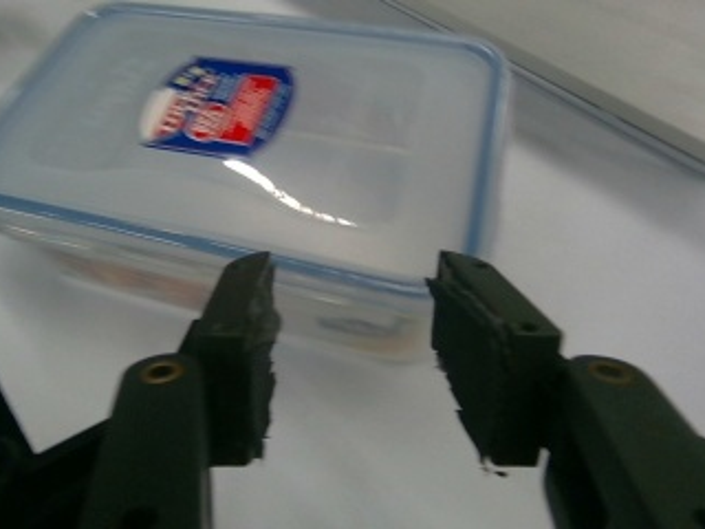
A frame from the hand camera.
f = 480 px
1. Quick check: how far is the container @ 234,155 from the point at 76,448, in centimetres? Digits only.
12.4
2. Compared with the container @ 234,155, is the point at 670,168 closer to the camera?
No
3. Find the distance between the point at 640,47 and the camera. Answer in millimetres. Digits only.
270
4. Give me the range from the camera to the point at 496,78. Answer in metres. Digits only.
0.187
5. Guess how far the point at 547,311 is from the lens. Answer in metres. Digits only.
0.211
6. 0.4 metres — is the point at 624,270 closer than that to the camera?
Yes
